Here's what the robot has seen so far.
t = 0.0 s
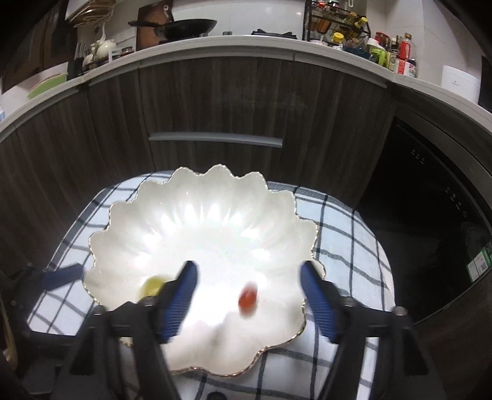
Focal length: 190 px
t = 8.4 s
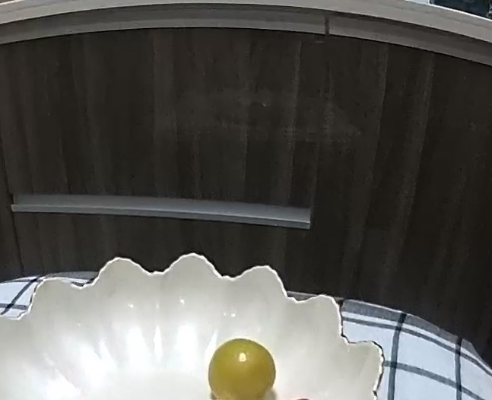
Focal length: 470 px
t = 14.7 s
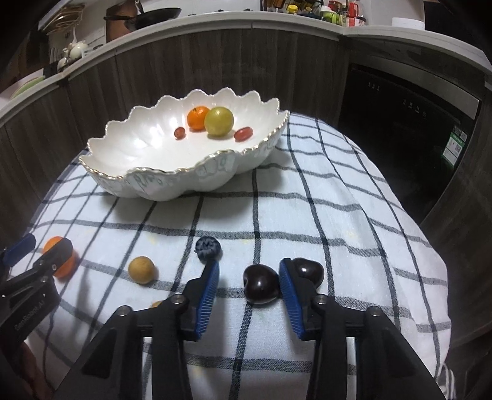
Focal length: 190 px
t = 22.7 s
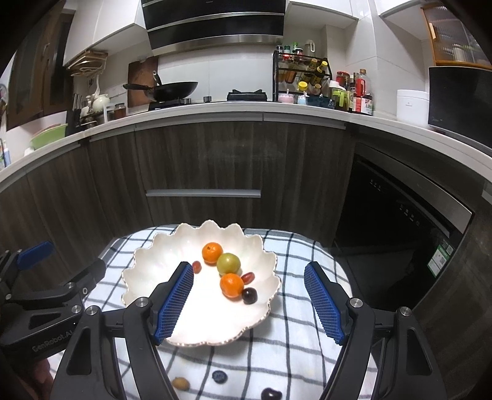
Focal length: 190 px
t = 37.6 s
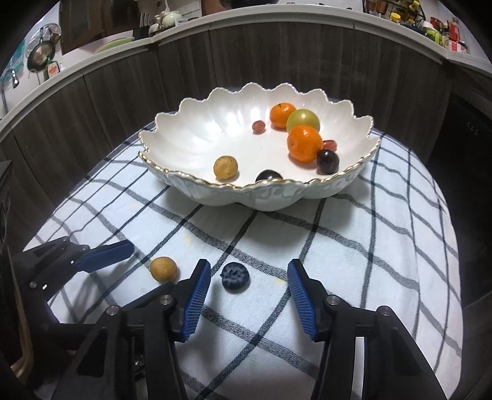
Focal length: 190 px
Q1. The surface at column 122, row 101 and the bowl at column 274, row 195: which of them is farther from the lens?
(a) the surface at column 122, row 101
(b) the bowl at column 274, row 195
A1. a

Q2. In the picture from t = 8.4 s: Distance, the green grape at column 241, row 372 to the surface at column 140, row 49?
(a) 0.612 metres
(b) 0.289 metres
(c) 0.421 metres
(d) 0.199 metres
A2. a

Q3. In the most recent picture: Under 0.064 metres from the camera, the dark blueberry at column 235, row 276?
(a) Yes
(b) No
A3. b

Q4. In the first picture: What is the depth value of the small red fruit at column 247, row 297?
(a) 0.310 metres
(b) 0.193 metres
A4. b

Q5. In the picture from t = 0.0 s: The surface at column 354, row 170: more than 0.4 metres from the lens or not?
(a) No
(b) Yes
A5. b

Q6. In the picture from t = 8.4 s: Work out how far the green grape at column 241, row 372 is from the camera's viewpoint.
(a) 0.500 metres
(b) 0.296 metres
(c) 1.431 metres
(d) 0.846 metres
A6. b

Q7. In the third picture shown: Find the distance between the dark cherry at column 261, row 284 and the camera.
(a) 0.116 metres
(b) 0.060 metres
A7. a

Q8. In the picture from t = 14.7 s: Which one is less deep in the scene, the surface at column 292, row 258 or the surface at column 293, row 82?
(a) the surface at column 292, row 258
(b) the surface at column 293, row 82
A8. a

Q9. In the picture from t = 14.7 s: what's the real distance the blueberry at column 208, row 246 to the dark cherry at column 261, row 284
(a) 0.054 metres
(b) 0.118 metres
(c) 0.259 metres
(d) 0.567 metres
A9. a

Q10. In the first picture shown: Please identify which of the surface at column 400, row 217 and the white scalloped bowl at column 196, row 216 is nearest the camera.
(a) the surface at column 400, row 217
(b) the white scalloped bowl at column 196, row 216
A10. b

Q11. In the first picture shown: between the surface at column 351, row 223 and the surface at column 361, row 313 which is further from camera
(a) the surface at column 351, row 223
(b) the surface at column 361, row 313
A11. a

